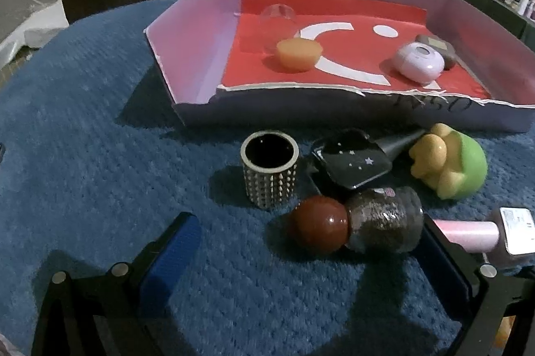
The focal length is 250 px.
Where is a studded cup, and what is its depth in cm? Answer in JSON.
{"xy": [269, 175], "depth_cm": 10.1}
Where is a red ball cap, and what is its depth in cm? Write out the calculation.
Pixel: (319, 230)
Edge pixels: (303, 246), (339, 203)
Apparent size = sqrt((339 - 303)^2 + (246 - 203)^2) = 56 px
Actual size ≈ 2.3 cm
Distance from the camera = focal length * actual size / apparent size = 250 * 2.3 / 56 = 10.3 cm
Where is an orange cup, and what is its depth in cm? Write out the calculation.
Pixel: (299, 54)
Edge pixels: (274, 54), (321, 54)
Apparent size = 321 - 274 = 47 px
Actual size ≈ 3.8 cm
Distance from the camera = focal length * actual size / apparent size = 250 * 3.8 / 47 = 20.2 cm
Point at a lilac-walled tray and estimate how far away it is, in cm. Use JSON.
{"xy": [193, 45], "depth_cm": 16.3}
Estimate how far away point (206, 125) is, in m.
0.15
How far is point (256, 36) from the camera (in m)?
0.24
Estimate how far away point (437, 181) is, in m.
0.12
